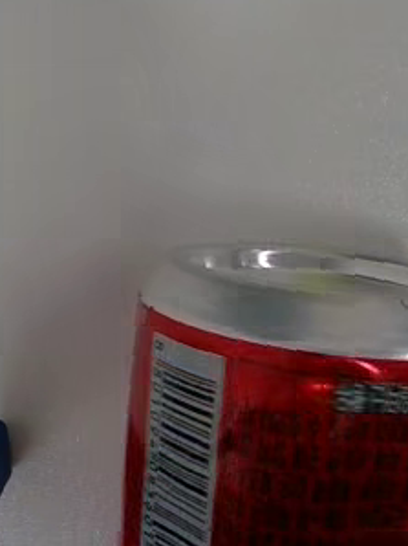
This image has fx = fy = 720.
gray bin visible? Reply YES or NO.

NO

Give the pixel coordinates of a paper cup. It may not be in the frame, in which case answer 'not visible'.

not visible

please estimate depth for pixel (x=240, y=211)
In centimeters, please. Digits only.

12.8

